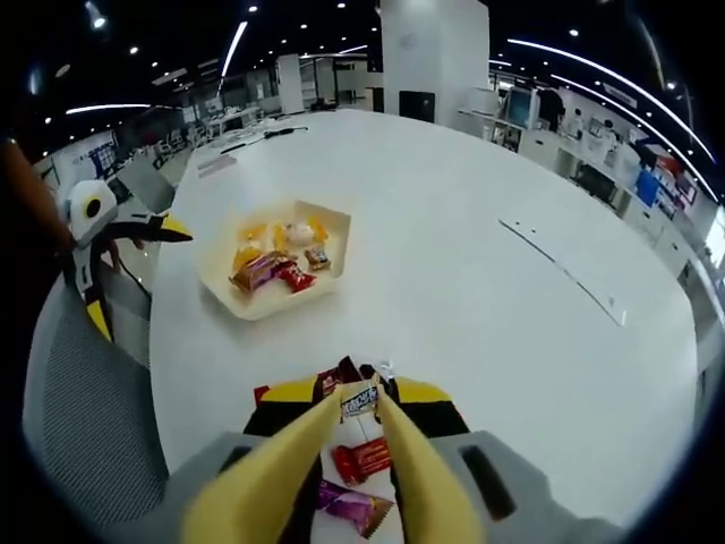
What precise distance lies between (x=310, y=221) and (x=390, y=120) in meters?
1.05

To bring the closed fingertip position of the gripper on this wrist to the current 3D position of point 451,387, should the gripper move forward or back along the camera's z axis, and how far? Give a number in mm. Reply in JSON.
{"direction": "forward", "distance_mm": 60}

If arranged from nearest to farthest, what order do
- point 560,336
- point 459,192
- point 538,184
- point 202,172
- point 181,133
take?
point 560,336 < point 459,192 < point 538,184 < point 202,172 < point 181,133

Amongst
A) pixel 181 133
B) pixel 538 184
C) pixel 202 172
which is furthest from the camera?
pixel 181 133

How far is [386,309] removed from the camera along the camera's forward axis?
9.97 inches

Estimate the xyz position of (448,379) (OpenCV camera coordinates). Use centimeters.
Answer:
(8.2, 9.6, 19.4)

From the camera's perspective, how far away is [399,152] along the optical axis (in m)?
0.63

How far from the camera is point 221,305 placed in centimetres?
26.4

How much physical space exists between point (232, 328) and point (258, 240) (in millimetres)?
134

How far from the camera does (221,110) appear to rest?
166.67 inches

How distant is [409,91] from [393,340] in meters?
2.87

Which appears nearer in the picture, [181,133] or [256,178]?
[256,178]

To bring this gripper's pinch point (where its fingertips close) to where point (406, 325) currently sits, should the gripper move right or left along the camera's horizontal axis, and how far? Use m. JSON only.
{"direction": "right", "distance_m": 0.037}

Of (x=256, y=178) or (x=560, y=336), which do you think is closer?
(x=560, y=336)

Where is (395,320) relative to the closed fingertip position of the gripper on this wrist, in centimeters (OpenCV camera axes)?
(2.7, -0.8, 11.6)

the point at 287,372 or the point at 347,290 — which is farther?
the point at 347,290

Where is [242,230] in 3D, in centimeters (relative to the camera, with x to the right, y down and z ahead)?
(-17.8, -6.8, 33.4)

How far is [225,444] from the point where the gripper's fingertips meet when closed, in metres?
0.09

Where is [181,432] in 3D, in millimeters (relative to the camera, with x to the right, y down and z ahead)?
(-177, 158, 149)

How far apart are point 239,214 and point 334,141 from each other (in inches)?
20.23

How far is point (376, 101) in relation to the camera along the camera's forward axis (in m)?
2.88

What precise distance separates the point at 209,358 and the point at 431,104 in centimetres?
293.9

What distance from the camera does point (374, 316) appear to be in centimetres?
24.8

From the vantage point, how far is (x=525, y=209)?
40.5 centimetres

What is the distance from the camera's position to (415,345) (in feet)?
0.73

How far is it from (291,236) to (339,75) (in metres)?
6.61

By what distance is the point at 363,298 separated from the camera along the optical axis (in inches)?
10.44
